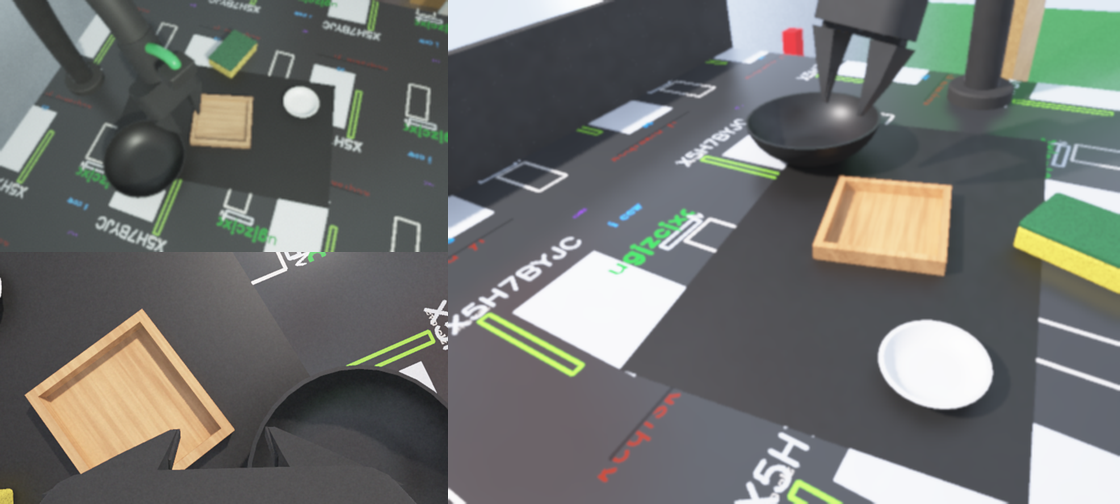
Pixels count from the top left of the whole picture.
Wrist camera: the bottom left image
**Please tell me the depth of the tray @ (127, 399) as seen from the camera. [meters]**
Approx. 0.258 m

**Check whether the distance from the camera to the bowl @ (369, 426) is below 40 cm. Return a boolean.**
True

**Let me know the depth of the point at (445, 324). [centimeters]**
Approx. 26.8 cm

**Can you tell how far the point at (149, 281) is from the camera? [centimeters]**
Approx. 27.1 cm

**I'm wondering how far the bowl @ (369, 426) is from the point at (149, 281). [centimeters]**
Approx. 22.9 cm

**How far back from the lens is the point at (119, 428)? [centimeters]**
Approx. 25.6 cm

